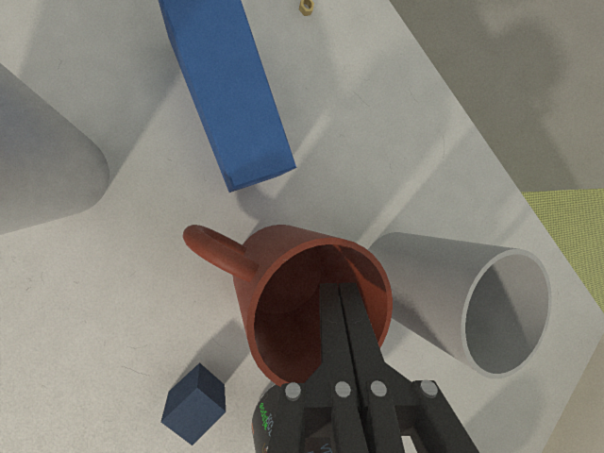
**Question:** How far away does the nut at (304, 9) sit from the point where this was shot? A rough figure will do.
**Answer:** Approximately 183mm.

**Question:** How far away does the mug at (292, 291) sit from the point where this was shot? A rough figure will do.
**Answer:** Approximately 197mm.

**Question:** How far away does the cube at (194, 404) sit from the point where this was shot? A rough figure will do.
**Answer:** Approximately 157mm.

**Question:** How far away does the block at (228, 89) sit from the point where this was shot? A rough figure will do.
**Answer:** Approximately 132mm.

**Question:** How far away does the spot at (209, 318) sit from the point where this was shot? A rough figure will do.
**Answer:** Approximately 182mm.

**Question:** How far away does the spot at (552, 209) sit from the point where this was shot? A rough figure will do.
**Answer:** Approximately 1553mm.

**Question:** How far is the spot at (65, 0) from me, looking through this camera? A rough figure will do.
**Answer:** Approximately 143mm.

